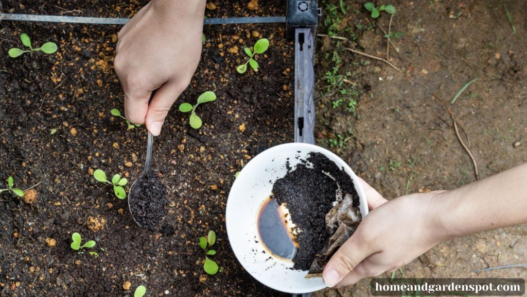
[request] 80 millimeters of clearance, enough for the white ceramic bowl?
[reply] No
[request] Can you estimate how long the green sprout at (28, 44) is in millimetres? A rough figure will do.
[reply] 53
[request] If I'm looking through this camera, how far away is the green sprout at (28, 44) in millimetres? A rough figure will do.
[reply] 717
